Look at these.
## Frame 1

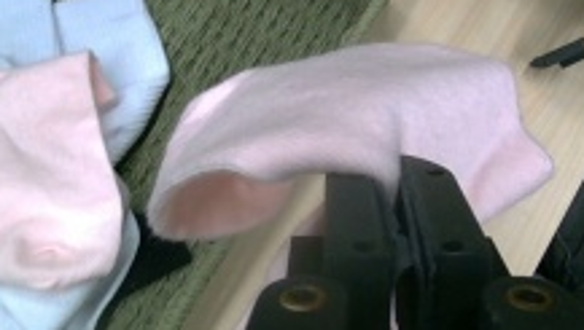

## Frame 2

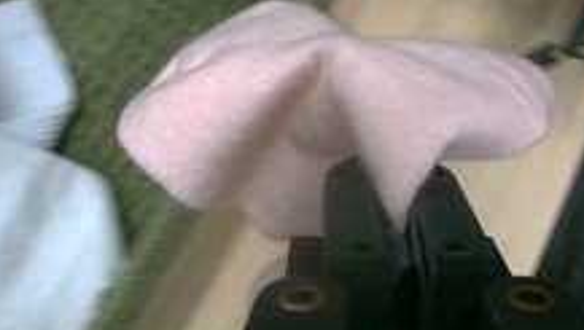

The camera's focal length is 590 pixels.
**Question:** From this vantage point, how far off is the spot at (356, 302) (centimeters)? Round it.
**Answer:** Roughly 8 cm from the viewpoint.

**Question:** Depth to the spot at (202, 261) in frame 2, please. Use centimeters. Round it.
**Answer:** Close to 31 cm.

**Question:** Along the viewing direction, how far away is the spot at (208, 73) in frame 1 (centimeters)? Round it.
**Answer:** Approximately 36 cm.

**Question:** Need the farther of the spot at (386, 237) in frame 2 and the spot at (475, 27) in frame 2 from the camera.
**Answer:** The spot at (475, 27) in frame 2 is deeper.

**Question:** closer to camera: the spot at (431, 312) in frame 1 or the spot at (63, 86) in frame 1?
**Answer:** It's the spot at (431, 312) in frame 1.

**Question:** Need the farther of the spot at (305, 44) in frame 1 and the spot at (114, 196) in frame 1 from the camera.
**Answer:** The spot at (305, 44) in frame 1 sits farther back.

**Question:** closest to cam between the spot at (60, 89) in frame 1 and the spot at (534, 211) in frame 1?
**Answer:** The spot at (60, 89) in frame 1, by the look of it.

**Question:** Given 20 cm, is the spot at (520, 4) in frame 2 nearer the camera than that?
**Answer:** no

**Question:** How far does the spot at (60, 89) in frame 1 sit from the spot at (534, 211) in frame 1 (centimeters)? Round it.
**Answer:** That's roughly 31 cm.

